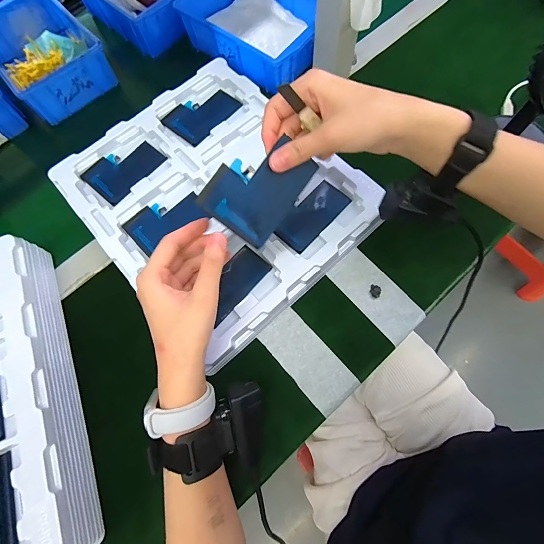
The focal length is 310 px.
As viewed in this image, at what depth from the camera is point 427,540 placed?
285 mm

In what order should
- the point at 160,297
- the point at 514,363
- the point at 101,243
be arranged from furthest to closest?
the point at 514,363 > the point at 101,243 > the point at 160,297

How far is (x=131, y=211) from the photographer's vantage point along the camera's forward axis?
373 millimetres

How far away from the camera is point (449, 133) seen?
240 millimetres

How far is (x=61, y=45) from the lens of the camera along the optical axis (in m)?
0.501

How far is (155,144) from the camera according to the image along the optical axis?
1.326ft

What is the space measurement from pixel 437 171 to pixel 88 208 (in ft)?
1.229

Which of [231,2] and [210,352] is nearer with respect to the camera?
[210,352]

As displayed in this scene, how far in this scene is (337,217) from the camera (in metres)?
0.356

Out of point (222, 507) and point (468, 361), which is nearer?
point (222, 507)

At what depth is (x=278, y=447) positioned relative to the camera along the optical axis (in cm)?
32.0

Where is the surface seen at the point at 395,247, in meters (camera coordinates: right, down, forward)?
(0.143, -0.029, 0.361)

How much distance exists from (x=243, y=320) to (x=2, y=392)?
0.791ft

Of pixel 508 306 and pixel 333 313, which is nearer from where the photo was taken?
pixel 333 313

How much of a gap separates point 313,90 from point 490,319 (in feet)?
3.865

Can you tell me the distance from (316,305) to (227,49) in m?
0.387

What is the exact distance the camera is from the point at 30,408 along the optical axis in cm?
28.9

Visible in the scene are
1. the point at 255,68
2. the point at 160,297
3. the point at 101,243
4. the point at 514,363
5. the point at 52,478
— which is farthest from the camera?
the point at 514,363

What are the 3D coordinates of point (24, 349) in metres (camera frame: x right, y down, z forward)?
(-0.245, 0.077, 0.308)

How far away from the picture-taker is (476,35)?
0.497 meters

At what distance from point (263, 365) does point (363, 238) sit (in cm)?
17.9

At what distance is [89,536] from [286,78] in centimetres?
56.5

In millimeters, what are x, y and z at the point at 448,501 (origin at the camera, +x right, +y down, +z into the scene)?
(171, 222, 301)
